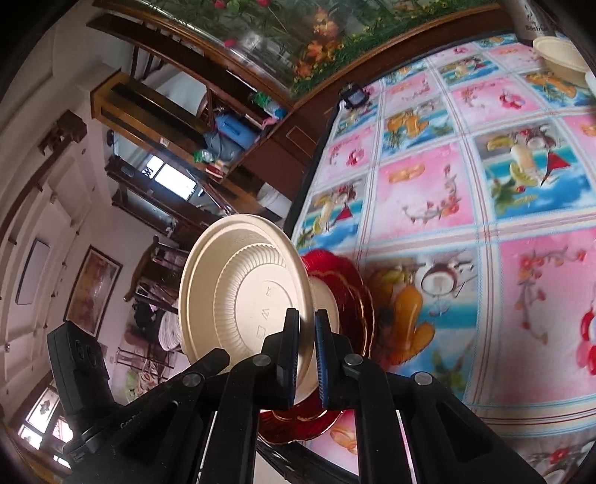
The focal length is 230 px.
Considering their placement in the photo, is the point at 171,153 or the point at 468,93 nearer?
the point at 468,93

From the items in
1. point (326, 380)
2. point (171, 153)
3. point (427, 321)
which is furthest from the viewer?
point (171, 153)

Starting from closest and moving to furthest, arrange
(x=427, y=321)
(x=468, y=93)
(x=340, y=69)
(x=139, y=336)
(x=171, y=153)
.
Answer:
1. (x=427, y=321)
2. (x=468, y=93)
3. (x=340, y=69)
4. (x=171, y=153)
5. (x=139, y=336)

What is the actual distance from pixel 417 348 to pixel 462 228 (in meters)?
0.113

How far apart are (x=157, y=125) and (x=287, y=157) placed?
134.5 cm

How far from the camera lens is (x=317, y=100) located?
116.1 centimetres

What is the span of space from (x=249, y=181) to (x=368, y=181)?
2.007m

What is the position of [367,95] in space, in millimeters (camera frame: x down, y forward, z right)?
(-401, 454, 159)

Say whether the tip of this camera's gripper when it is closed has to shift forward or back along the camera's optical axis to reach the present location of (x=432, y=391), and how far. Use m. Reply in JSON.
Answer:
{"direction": "back", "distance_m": 0.072}

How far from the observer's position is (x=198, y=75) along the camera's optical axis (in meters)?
1.073

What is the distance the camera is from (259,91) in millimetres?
1174

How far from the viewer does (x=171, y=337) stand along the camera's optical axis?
1.454 meters

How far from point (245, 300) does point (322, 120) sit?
143.3 centimetres

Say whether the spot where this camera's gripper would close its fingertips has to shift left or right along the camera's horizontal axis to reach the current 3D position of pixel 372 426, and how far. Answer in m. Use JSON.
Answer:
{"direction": "right", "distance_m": 0.018}

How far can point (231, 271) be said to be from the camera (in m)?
0.205

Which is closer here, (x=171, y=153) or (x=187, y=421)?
(x=187, y=421)

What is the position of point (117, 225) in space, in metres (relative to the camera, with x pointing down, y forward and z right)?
(-0.661, 3.683, -3.978)

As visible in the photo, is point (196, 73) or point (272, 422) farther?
point (196, 73)

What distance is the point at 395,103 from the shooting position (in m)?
0.354

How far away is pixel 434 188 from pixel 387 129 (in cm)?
18.8

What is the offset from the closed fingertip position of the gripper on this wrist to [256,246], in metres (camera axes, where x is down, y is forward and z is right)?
(-0.044, 0.058, -0.040)

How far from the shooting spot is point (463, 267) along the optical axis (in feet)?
0.514

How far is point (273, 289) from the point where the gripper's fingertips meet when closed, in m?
0.056

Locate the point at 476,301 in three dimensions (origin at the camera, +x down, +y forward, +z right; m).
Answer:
(0.035, 0.136, 0.132)

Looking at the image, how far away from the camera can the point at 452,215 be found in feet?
0.607

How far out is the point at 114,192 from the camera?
342.5 centimetres

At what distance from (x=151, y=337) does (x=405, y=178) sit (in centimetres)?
465.7
